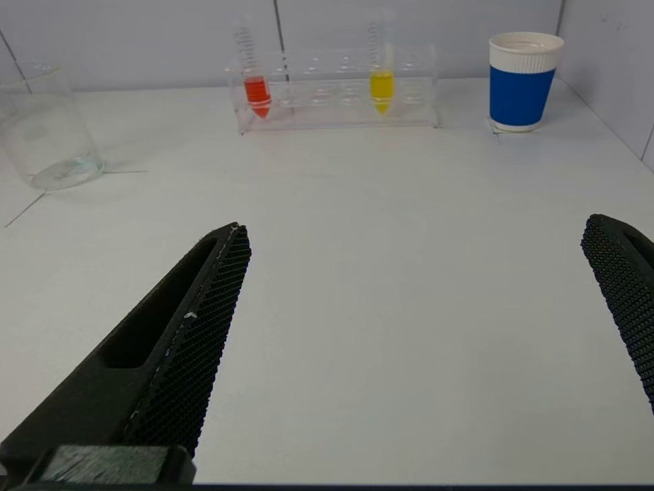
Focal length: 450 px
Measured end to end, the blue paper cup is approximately 0.11 m.
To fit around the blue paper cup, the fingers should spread 0.06 m.
